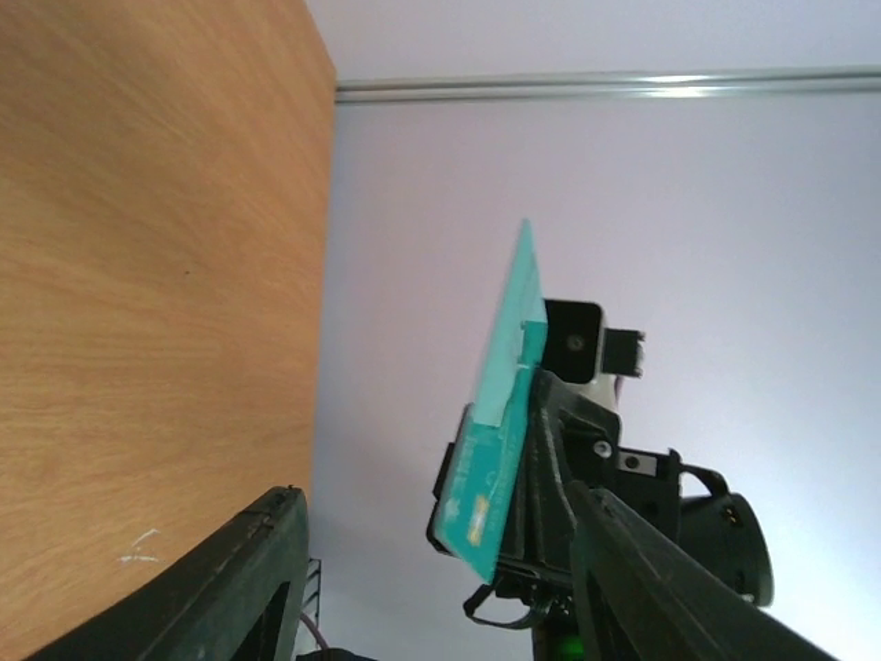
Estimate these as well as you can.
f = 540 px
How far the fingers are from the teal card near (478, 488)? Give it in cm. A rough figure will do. 4
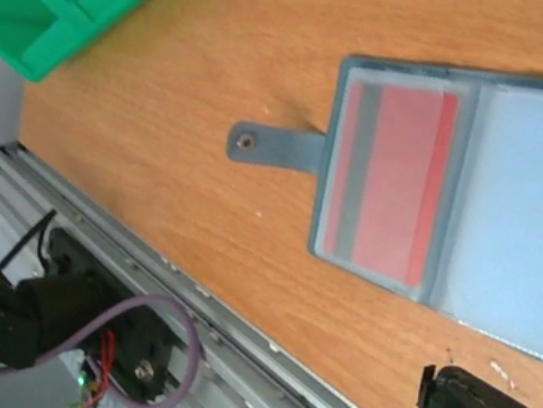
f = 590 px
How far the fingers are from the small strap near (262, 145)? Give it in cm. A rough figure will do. 22
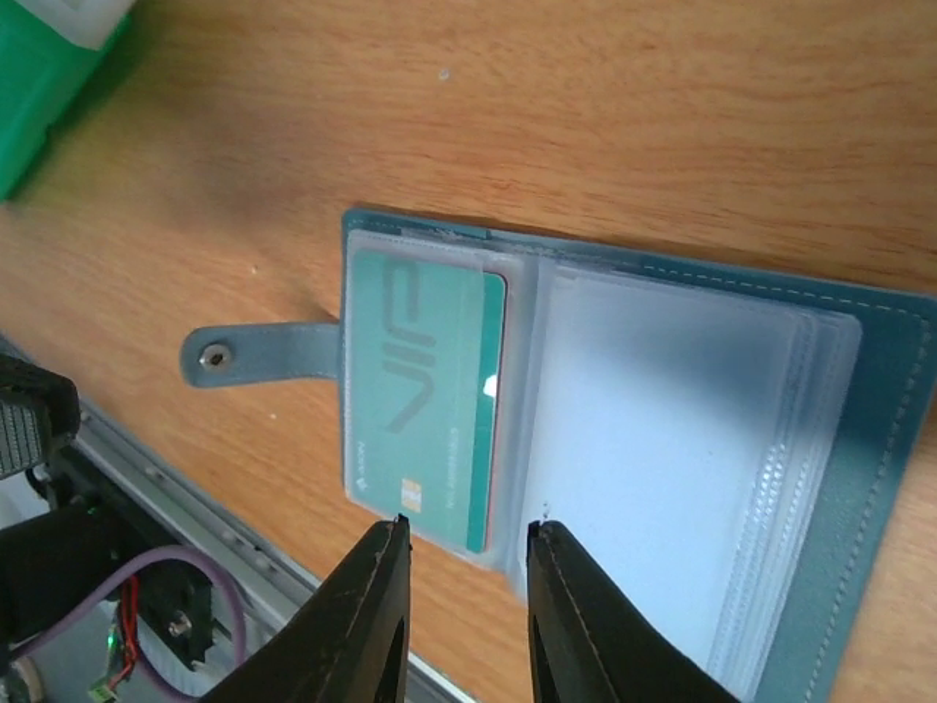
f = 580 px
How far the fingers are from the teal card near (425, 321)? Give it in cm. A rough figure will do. 8
